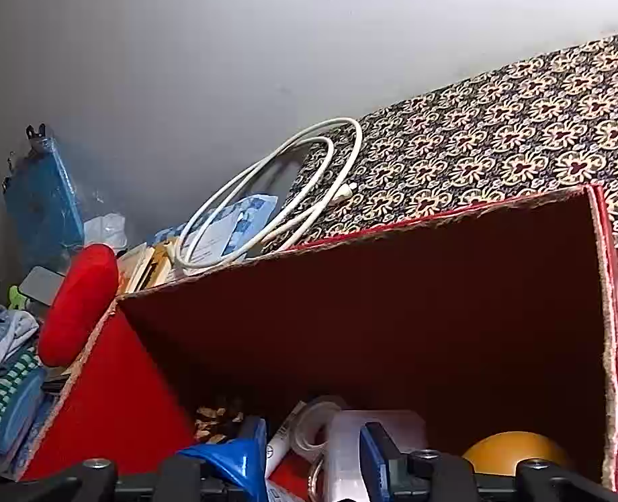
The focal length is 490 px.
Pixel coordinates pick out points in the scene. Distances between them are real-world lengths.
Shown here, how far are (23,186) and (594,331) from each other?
2.984 ft

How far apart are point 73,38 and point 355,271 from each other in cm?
63.1

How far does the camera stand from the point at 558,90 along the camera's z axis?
418 millimetres

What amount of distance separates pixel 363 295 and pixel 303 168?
0.395 m

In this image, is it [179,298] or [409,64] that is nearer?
[179,298]

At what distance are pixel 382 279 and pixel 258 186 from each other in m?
0.494

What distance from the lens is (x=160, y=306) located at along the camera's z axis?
0.296m

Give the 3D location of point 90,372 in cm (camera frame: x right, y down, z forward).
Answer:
(-13.6, 7.2, 28.3)

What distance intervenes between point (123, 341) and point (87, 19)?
51.8 centimetres

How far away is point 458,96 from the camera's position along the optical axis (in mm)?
514

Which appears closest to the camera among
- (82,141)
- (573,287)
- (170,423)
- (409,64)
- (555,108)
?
(573,287)

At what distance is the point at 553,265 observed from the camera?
172mm

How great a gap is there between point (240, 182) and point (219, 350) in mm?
440

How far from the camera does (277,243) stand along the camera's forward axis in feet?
1.672

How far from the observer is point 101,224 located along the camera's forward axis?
2.616ft

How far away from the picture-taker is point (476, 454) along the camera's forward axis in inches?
6.98

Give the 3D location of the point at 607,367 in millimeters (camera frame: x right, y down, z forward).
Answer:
(72, 26, 103)

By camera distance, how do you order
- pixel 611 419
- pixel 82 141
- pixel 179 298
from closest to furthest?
pixel 611 419 < pixel 179 298 < pixel 82 141

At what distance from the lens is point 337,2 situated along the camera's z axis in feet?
1.691

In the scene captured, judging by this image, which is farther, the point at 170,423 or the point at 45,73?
the point at 45,73

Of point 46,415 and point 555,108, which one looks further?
point 46,415

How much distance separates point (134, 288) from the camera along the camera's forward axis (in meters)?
0.637

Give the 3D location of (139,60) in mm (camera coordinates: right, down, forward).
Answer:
(-232, -268, 632)
